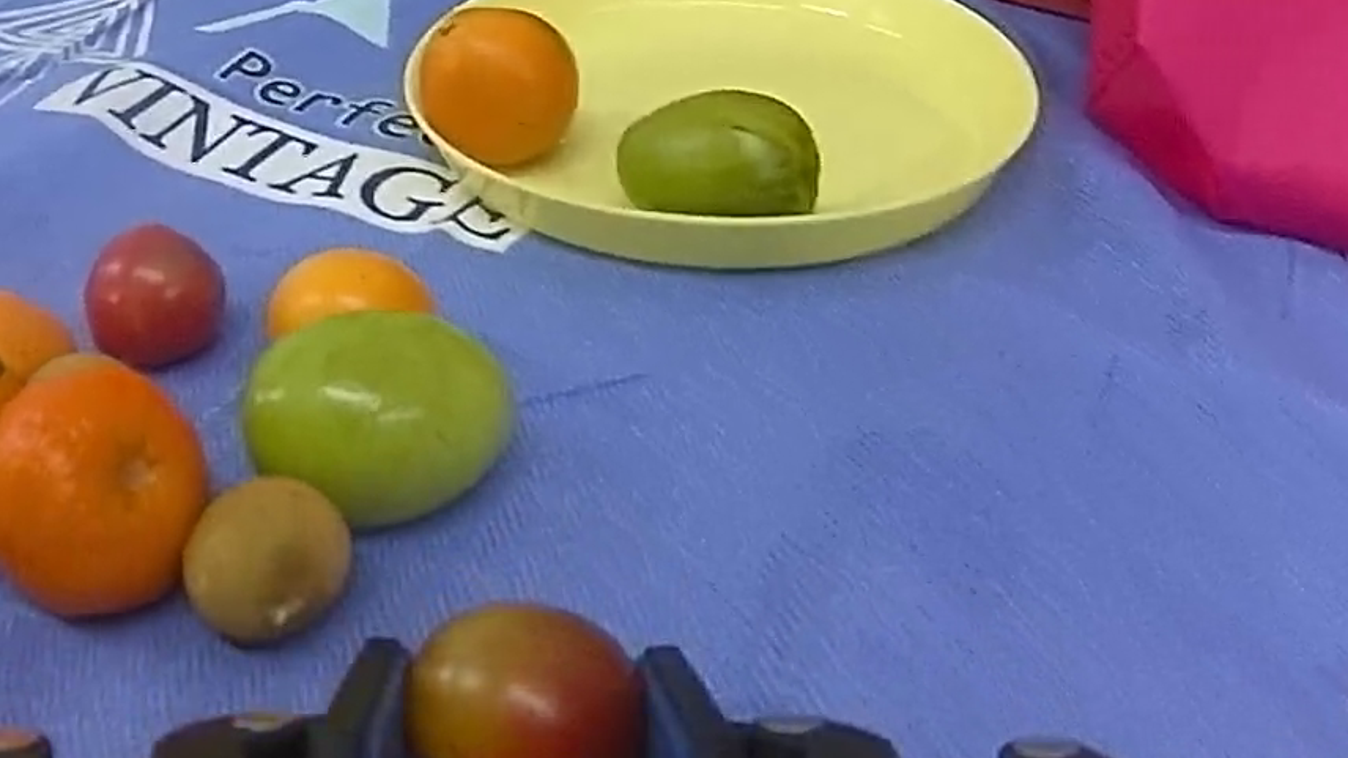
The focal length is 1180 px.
In an unaltered print of this photo, which half, left or right, should you tell a friend to check for the kiwi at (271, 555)?
left

After a horizontal flip of the picture, would the kiwi sit further to the left or right than the green fruit at (726, 148)?
right

Would a person facing the camera need to reach to their right to get the yellow plate at (918, 100)?
no

By the rule that equal-sized things look smaller with distance, which of two equal-sized objects at these positions would seem smallest, the kiwi or the green fruit at (726, 148)?
the green fruit

With only the camera's flash as light, would the kiwi receive less flash light than the green fruit at (726, 148)?
no

If this photo were rotated 180 degrees, which would then sit nearer the top edge, the kiwi or the green fruit at (726, 148)?
the kiwi

